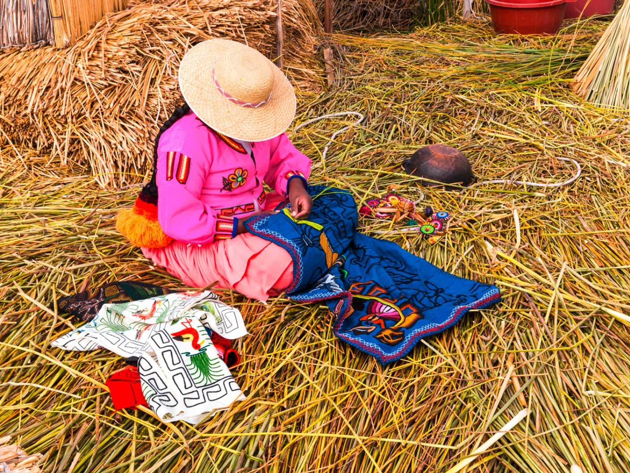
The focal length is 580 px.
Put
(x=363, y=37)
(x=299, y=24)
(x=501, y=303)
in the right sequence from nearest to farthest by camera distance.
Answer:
(x=501, y=303) < (x=299, y=24) < (x=363, y=37)

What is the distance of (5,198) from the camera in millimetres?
2803

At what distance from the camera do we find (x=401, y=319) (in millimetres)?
2016

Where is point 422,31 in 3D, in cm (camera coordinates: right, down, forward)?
(95, -181, 510)

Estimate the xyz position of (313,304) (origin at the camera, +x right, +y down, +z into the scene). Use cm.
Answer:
(0, 25, 210)

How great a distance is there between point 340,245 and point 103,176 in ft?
4.61

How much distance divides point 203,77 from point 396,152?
151 cm

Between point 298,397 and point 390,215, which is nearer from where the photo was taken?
point 298,397

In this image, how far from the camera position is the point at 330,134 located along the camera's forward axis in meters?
3.44

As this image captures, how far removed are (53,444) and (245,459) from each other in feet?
1.72

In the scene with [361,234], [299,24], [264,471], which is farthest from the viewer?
[299,24]

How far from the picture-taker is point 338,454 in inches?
63.6

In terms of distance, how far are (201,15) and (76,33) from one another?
69 cm

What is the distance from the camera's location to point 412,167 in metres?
3.02

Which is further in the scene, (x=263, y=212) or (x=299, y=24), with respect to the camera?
(x=299, y=24)

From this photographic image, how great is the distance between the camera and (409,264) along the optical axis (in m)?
2.33

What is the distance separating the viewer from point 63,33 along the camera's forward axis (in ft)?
10.1

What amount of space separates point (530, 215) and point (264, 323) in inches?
54.2

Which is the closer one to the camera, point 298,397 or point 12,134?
point 298,397

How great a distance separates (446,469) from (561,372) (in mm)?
541

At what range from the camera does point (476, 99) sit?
3.69 meters

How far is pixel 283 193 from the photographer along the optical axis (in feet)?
8.01

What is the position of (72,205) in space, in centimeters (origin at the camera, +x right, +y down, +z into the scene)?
(-116, -15, 279)
